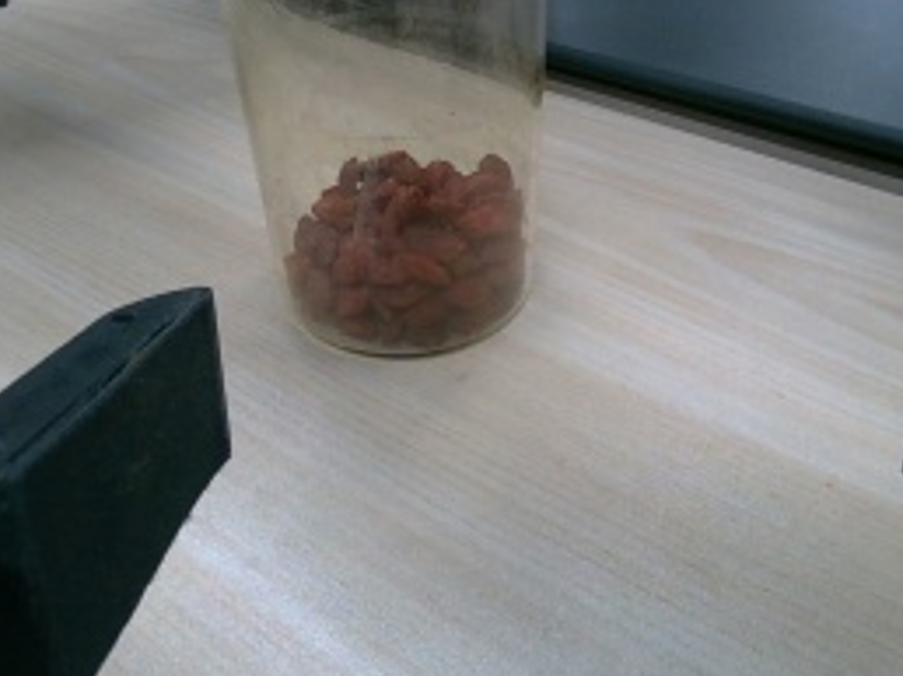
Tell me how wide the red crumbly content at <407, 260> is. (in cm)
5.2 cm.
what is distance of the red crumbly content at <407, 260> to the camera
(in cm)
16.3 cm.
